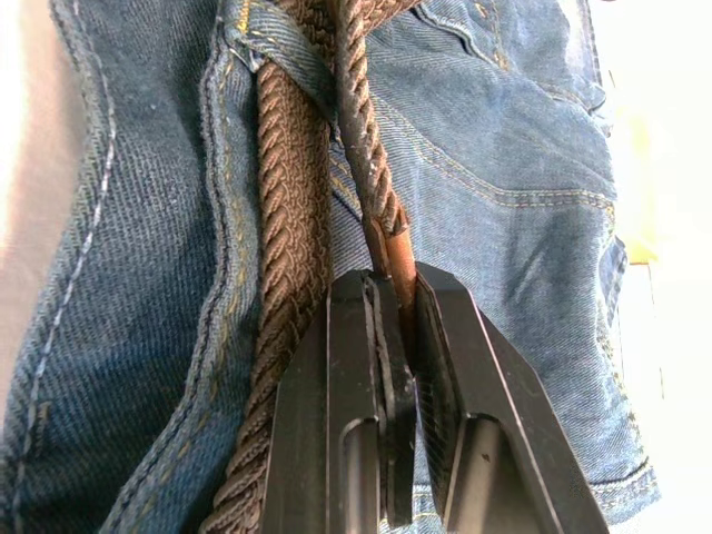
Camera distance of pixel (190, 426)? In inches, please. 2.8
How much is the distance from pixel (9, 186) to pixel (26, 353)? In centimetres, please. 3.8
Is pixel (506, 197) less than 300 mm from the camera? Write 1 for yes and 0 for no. 1
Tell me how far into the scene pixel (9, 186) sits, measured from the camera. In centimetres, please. 8.7
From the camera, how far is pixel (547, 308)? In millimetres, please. 167
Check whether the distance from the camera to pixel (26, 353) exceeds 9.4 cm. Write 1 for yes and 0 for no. 0
